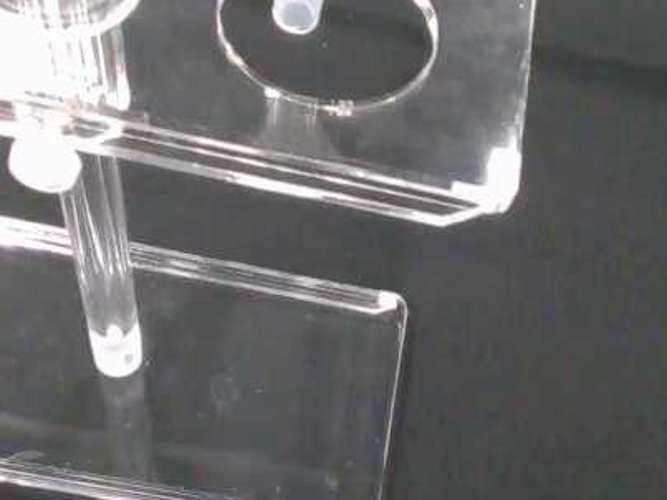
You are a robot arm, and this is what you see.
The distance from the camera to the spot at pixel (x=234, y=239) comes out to 0.407 m.
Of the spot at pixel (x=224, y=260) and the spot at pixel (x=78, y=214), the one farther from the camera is the spot at pixel (x=224, y=260).
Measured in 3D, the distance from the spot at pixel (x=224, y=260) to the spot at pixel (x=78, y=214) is 0.122 m.
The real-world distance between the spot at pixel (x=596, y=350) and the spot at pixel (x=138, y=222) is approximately 0.189 m.
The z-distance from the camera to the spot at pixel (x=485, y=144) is 0.203 m.
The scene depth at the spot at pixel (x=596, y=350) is 0.399 m.
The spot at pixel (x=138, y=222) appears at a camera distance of 0.406 m.
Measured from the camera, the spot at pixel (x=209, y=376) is 0.372 m away.
